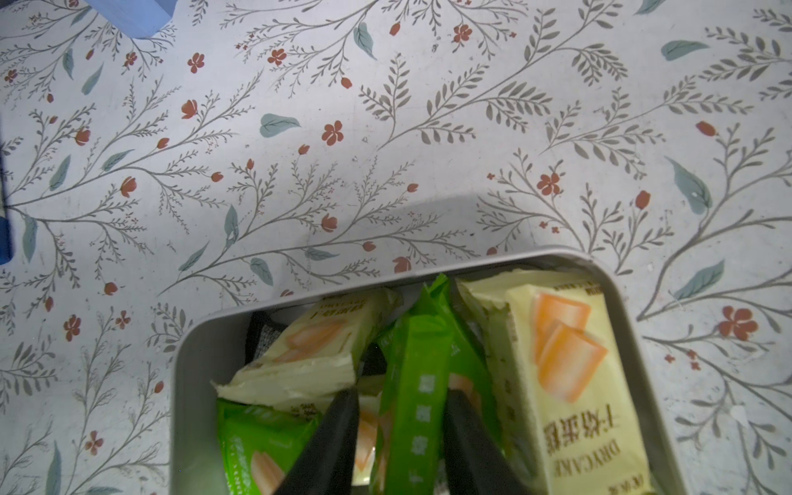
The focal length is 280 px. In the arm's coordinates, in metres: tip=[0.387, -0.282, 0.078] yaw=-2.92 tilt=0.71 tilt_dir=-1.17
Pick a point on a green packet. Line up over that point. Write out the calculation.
Green packet: pixel (262, 437)
Where the gripper would land: (395, 404)
Error right in the image ~ -0.059 m
Error up in the image ~ -0.019 m
Image right, in the arm's axes = (cos(yaw), sin(yaw)) = (cos(-2.92), sin(-2.92)) = (-0.976, -0.220)
Image up, in the arm's axes = (-sin(yaw), cos(yaw)) = (0.220, -0.976)
Move = error right * image right + error up * image up = -0.059 * (-0.976, -0.220) + (-0.019) * (0.220, -0.976) = (0.053, 0.032) m
Goal = tip + move = (0.387, -0.282) + (0.053, 0.032) = (0.440, -0.250) m
Distance to move = sqrt(0.053**2 + 0.032**2) = 0.062 m
Lined up before moving (within 0.02 m)? 0.062 >= 0.02, so no
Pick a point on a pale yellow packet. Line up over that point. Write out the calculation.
Pale yellow packet: pixel (573, 442)
Where the gripper would land: (395, 404)
Error right in the image ~ 0.056 m
Error up in the image ~ -0.009 m
Image right, in the arm's axes = (cos(yaw), sin(yaw)) = (cos(-2.92), sin(-2.92)) = (-0.976, -0.220)
Image up, in the arm's axes = (-sin(yaw), cos(yaw)) = (0.220, -0.976)
Move = error right * image right + error up * image up = 0.056 * (-0.976, -0.220) + (-0.009) * (0.220, -0.976) = (-0.057, -0.004) m
Goal = tip + move = (0.387, -0.282) + (-0.057, -0.004) = (0.330, -0.286) m
Distance to move = sqrt((-0.057)**2 + (-0.004)**2) = 0.057 m
Lined up before moving (within 0.02 m)? 0.057 >= 0.02, so no
